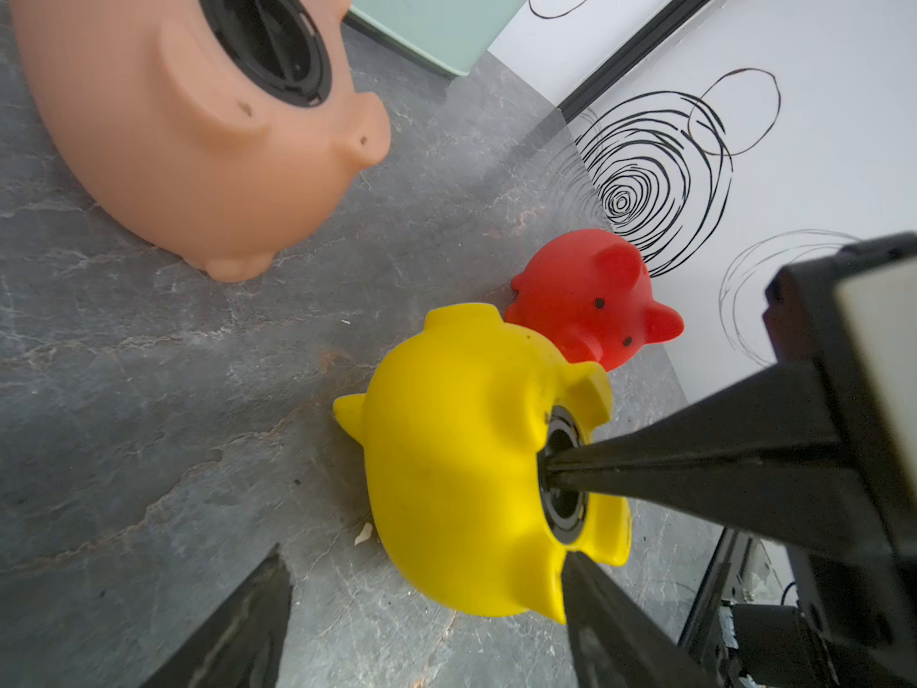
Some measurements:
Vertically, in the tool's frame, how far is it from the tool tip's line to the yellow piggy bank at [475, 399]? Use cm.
up: 1.4
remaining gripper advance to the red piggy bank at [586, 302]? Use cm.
19.8
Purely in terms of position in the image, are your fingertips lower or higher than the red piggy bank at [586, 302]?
lower
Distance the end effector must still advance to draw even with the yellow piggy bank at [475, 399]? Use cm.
4.7
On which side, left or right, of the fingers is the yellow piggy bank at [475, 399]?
right
